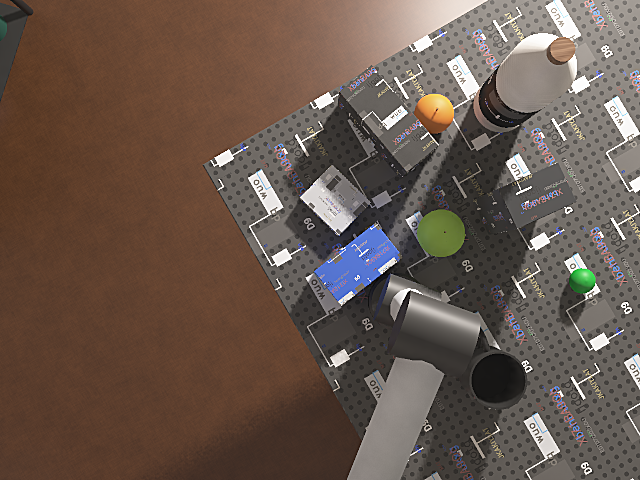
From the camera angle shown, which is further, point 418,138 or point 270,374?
point 270,374

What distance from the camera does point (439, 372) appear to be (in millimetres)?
751

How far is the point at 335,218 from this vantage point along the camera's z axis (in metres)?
1.177

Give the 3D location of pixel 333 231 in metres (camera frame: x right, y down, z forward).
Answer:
(0.022, -0.014, 1.199)

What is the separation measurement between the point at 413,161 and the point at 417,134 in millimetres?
41

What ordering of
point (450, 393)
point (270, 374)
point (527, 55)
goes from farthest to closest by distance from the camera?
point (270, 374) → point (450, 393) → point (527, 55)

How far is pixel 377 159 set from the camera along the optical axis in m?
1.206

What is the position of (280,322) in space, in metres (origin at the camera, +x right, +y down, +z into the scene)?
(-0.109, 0.227, 2.068)

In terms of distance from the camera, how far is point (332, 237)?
3.943 feet

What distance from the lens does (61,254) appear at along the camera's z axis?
207.5 centimetres

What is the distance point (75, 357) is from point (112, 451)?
0.277 m

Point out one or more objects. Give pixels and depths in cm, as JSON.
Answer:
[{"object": "mug", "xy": [494, 376], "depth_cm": 118.9}]

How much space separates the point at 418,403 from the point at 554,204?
0.412 meters

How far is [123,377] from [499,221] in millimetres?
1318

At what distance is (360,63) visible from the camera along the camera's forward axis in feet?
6.868

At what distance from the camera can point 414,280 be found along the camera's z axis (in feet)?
3.823

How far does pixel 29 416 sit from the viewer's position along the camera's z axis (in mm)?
2059

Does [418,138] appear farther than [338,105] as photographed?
No
